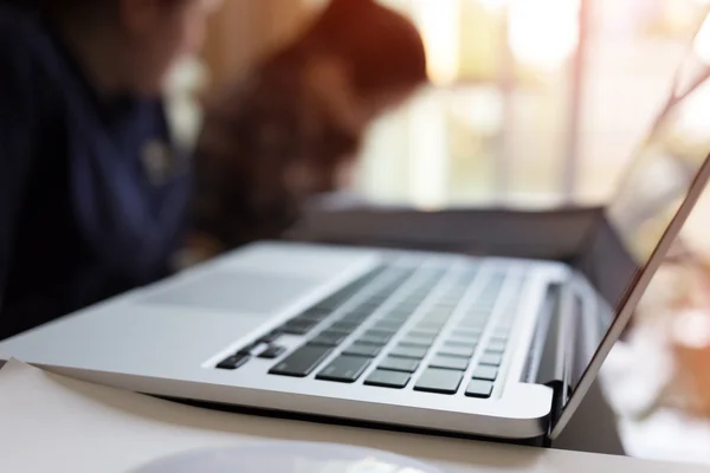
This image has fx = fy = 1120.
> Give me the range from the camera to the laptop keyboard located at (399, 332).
~470 mm
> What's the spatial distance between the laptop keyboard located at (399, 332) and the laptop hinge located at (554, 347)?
~65 mm
